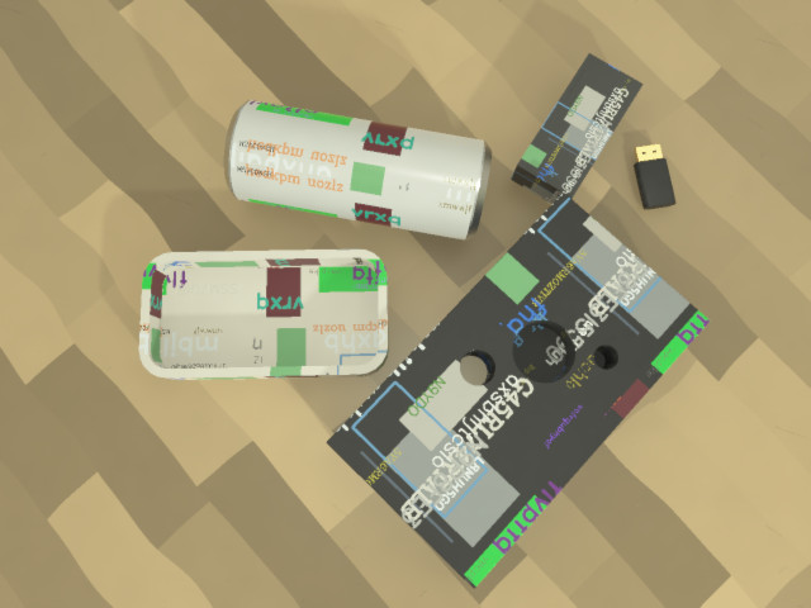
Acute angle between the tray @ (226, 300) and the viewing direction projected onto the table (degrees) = 88°
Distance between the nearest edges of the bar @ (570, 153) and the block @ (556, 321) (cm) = 0.4 centimeters
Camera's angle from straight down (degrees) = 10°
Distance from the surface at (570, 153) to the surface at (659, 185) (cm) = 5.7 centimeters
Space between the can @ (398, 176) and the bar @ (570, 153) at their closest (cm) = 1.6 centimeters
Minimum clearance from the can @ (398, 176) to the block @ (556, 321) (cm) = 1.9 centimeters
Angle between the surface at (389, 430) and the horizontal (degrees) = 0°
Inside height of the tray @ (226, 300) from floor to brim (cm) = 1.7 centimeters
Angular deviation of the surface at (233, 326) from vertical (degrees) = 90°
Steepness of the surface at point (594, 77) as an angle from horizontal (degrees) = 0°
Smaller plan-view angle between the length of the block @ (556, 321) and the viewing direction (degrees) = 42°
